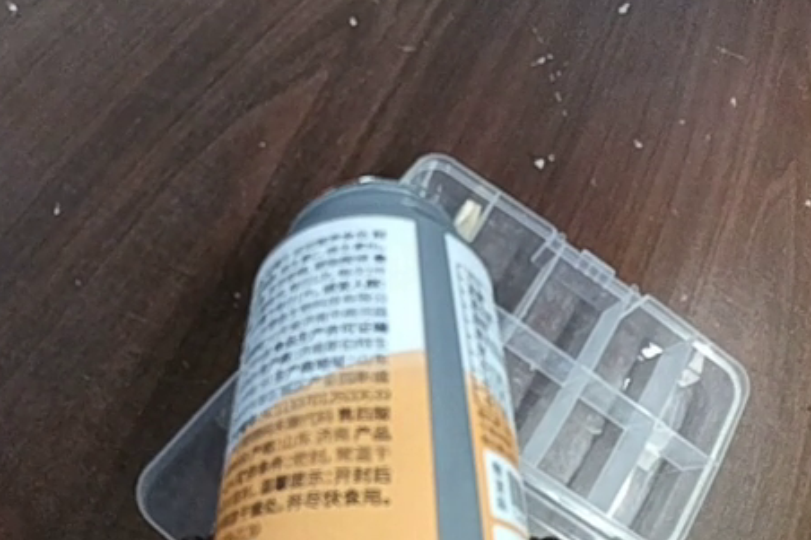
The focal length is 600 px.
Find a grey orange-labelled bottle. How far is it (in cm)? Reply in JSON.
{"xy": [372, 539], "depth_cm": 6.9}
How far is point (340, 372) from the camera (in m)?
0.088
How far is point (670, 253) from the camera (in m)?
0.194
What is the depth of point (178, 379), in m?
0.168
